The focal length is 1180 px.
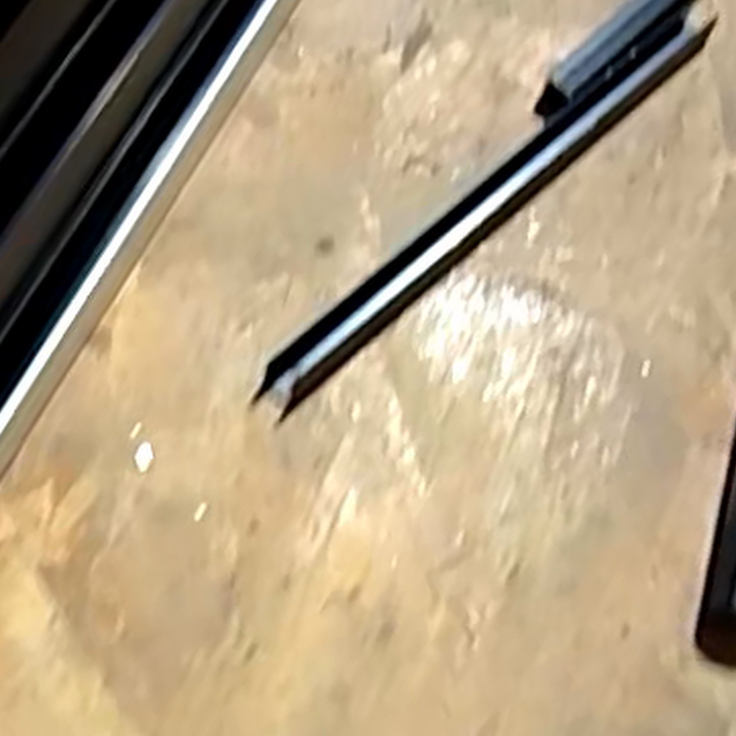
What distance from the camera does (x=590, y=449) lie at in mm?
297

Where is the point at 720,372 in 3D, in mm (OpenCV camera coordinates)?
(92, 1, 315)

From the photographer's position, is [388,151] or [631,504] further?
[388,151]

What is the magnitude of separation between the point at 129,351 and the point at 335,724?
10.6cm

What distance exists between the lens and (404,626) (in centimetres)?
26.8

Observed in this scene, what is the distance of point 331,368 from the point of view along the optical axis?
0.983 feet

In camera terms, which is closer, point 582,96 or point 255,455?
point 255,455

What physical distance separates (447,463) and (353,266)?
60mm

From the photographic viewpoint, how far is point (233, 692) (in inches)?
10.07

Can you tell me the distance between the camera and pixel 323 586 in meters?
0.27

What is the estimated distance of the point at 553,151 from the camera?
1.105 feet

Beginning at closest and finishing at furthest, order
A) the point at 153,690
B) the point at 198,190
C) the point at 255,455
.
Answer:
1. the point at 153,690
2. the point at 255,455
3. the point at 198,190

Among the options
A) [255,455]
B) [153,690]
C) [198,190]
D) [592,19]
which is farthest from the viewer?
[592,19]

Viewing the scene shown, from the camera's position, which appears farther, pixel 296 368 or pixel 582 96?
pixel 582 96

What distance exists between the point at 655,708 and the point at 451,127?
171 millimetres

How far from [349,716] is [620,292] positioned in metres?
0.14

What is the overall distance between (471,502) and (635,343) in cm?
6.6

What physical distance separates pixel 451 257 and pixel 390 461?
0.210ft

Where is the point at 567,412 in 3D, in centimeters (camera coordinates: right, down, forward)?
(5.0, 1.1, 30.0)

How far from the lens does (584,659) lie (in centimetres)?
27.1

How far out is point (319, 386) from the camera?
0.30 metres

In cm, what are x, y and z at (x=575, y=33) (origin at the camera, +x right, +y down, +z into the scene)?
(6.2, -10.0, 36.4)

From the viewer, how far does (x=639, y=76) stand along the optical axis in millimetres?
354
